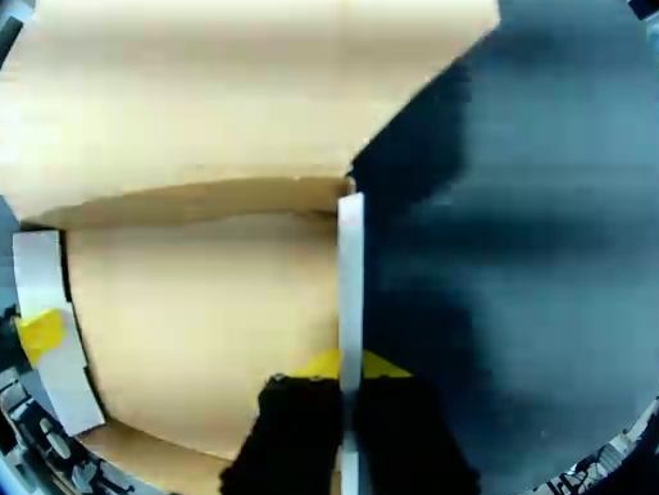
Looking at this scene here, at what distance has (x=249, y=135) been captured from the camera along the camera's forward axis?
0.099 m

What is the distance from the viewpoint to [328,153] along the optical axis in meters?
0.098

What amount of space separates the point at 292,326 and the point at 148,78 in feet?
0.488

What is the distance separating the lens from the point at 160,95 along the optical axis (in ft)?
0.326

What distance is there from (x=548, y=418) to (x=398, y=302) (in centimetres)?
14.6

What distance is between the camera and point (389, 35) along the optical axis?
0.305ft

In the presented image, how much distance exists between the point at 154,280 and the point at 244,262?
5.0 cm

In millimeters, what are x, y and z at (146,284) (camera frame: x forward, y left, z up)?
(107, 88, -17)

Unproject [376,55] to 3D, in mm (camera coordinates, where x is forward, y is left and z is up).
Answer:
(94, -19, 84)

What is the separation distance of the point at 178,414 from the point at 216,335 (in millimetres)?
66

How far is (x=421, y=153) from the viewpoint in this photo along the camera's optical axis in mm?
96

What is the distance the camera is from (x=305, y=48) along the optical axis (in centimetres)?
9.5

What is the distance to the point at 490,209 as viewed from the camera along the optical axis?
93 mm

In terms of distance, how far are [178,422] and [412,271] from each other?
0.495ft

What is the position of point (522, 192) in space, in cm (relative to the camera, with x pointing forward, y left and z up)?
(9.4, -8.4, 2.4)

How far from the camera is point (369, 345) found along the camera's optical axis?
98mm

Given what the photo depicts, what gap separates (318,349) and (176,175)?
0.317 ft

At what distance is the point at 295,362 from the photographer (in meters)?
0.105
